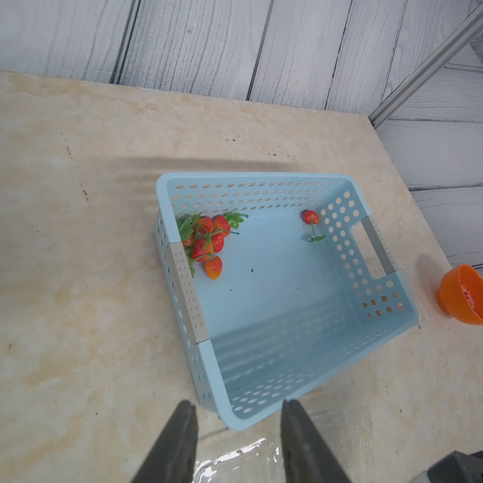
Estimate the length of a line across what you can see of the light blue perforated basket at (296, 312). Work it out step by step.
Physical span ≈ 20.4 cm
Edges: (257, 172), (316, 386)
Apparent span = √((316 - 257)² + (386 - 172)²) = 222 px
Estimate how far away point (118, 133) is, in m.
0.34
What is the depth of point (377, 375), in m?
0.39
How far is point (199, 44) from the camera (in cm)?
38.2
